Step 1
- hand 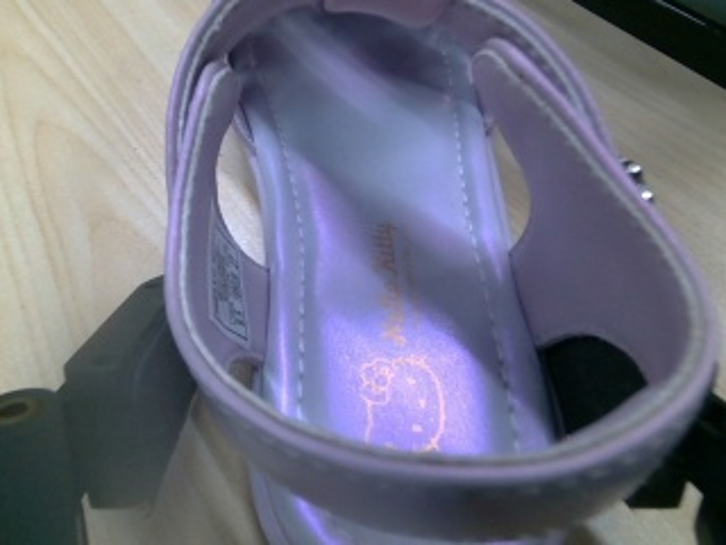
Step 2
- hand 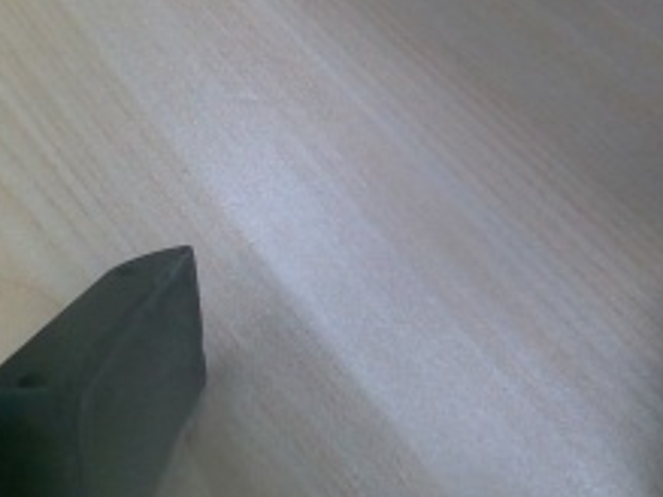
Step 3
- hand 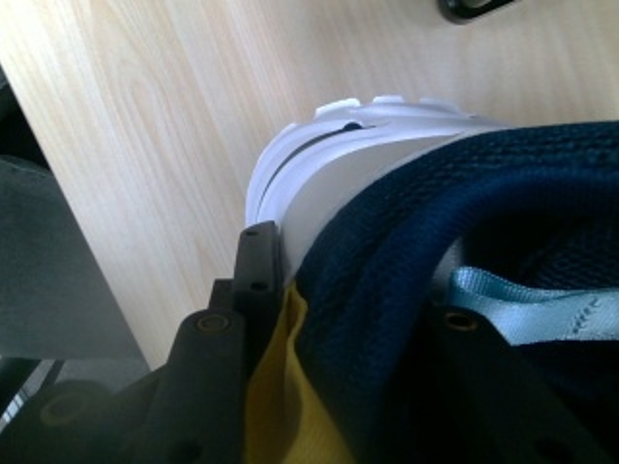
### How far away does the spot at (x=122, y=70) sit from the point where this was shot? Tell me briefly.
I'd say 9.3 inches.

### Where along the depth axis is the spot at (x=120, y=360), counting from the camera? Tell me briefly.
About 14.4 inches.

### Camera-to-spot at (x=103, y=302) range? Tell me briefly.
It's roughly 13.4 inches from the lens.

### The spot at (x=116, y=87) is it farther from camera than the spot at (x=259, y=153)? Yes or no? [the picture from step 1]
yes

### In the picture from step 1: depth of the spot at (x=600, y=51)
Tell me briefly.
About 6.4 inches.

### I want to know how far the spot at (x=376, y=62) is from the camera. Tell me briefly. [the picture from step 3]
I'd say 9.2 inches.

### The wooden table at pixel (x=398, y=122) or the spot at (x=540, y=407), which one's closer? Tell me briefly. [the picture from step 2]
The spot at (x=540, y=407) is nearer the lens.

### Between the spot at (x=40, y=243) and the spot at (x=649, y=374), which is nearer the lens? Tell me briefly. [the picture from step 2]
The spot at (x=649, y=374).

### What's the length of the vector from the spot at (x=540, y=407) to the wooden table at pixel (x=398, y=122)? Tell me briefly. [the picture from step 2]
2.3 inches or so.

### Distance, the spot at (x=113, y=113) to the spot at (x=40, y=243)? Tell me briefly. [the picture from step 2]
I'd say 1.2 inches.

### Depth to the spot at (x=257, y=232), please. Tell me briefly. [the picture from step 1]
About 4.3 inches.

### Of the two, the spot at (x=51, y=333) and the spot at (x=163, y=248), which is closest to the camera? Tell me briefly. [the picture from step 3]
Looks like the spot at (x=163, y=248).

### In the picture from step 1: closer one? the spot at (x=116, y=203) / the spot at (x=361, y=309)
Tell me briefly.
Going with the spot at (x=361, y=309).

